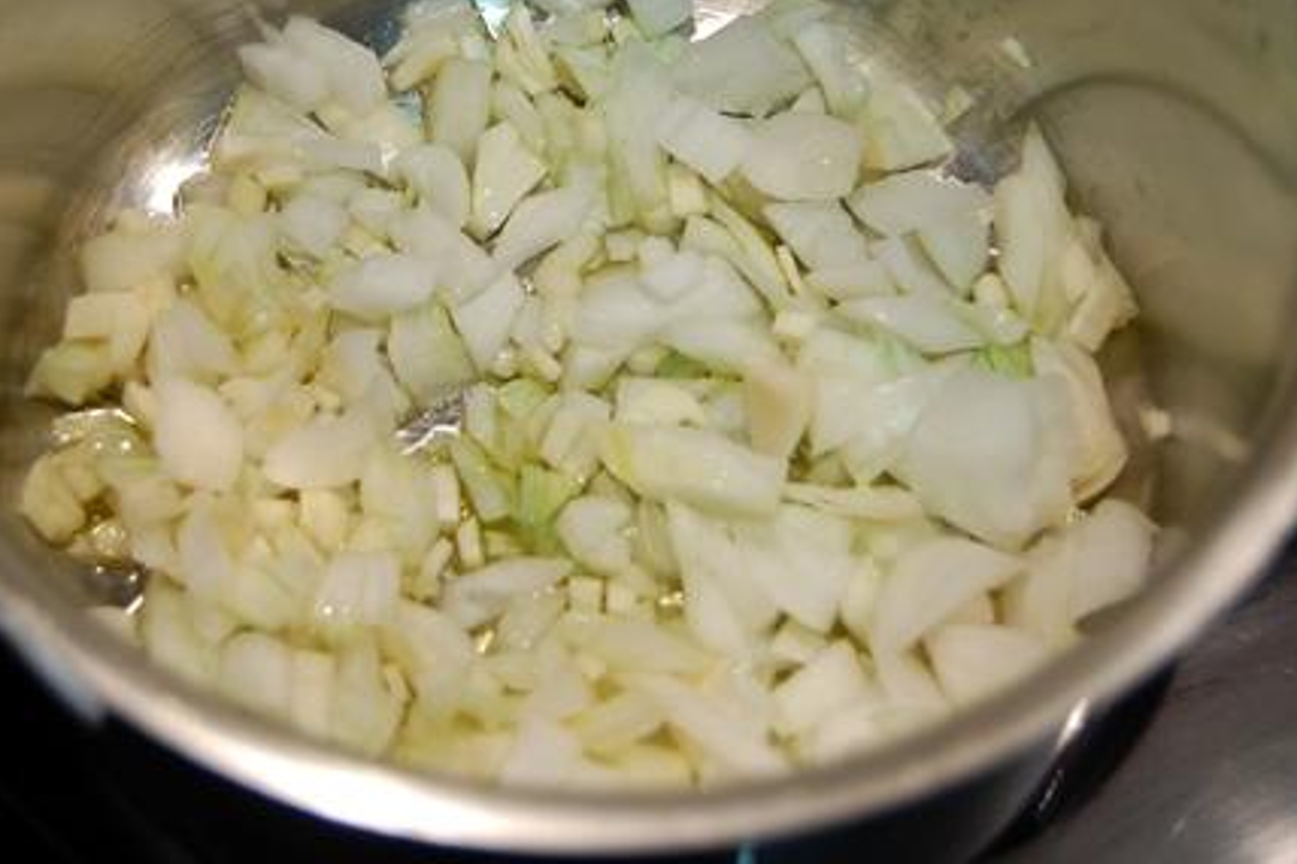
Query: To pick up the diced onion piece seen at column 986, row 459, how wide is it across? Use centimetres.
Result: Roughly 2.4 centimetres.
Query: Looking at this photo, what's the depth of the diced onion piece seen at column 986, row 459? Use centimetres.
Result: 37.4 centimetres or so.
